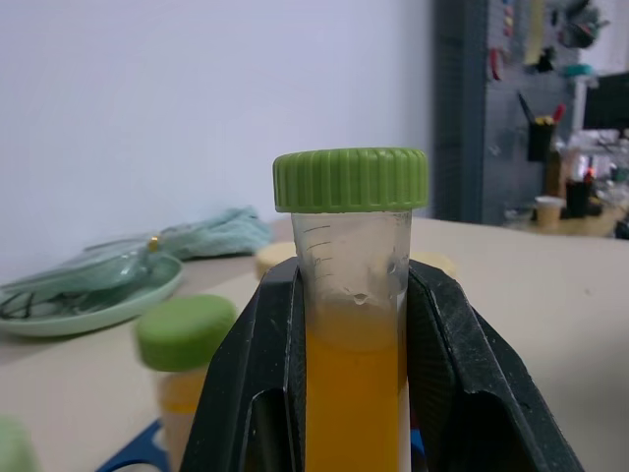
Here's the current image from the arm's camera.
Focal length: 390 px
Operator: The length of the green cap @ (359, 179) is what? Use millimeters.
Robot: 31mm
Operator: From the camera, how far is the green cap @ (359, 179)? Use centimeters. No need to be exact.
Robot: 7cm
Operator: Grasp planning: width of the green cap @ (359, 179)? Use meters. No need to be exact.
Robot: 0.01m
